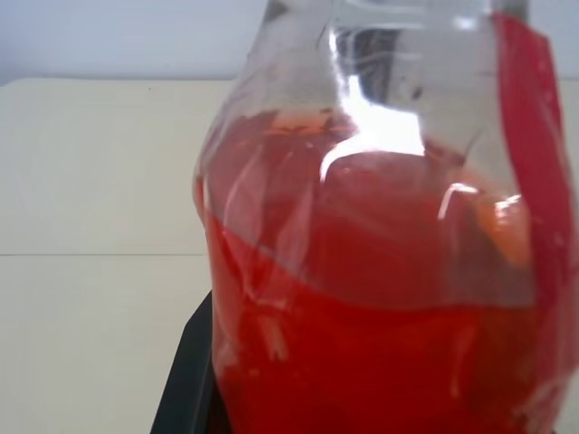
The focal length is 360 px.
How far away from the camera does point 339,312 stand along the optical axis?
0.06 m

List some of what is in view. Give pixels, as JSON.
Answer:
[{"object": "red drink", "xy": [380, 307]}]

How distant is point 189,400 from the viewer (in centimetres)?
5.9

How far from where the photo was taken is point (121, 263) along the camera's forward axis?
0.22 metres

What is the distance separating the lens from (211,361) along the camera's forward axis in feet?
0.20

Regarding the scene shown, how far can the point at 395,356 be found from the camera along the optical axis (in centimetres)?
5.8
